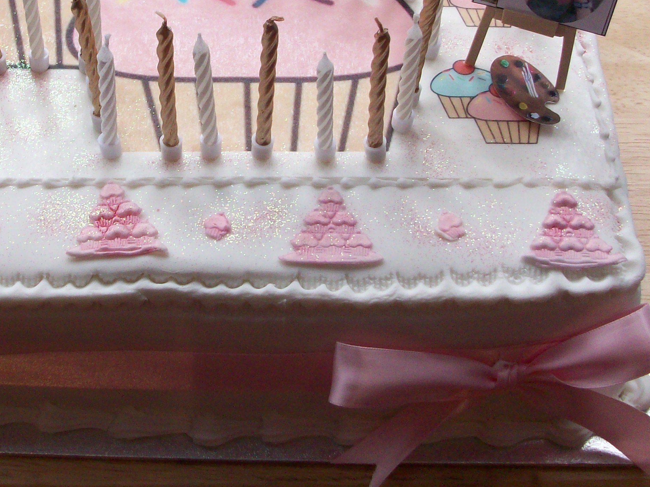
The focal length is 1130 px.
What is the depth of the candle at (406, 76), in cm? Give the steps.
Edge pixels: (417, 24), (399, 131)
Real size: about 4.1 cm
Size in pixels = sqrt((417 - 399)^2 + (131 - 24)^2) = 109 px
Depth = focal length * real size / size in pixels = 1130 * 4.1 / 109 = 42.5 cm
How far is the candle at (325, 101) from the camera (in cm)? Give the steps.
Edge pixels: (325, 53), (325, 162)
Real size: about 4.0 cm
Size in pixels = 162 - 53 = 109 px
Depth = focal length * real size / size in pixels = 1130 * 4.0 / 109 = 41.5 cm
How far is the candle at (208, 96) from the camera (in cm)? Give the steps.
Edge pixels: (201, 35), (211, 159)
Real size: about 4.5 cm
Size in pixels = sqrt((211 - 201)^2 + (159 - 35)^2) = 124 px
Depth = focal length * real size / size in pixels = 1130 * 4.5 / 124 = 41.0 cm
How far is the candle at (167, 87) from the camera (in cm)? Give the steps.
Edge pixels: (162, 13), (170, 146)
Real size: about 4.8 cm
Size in pixels = sqrt((170 - 162)^2 + (146 - 13)^2) = 133 px
Depth = focal length * real size / size in pixels = 1130 * 4.8 / 133 = 40.8 cm
